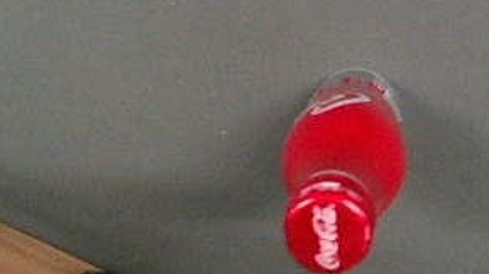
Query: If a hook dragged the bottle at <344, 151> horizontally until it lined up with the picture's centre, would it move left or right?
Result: left
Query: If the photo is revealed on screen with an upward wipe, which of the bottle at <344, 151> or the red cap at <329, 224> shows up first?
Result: the red cap
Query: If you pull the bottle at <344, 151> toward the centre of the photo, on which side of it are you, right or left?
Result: left
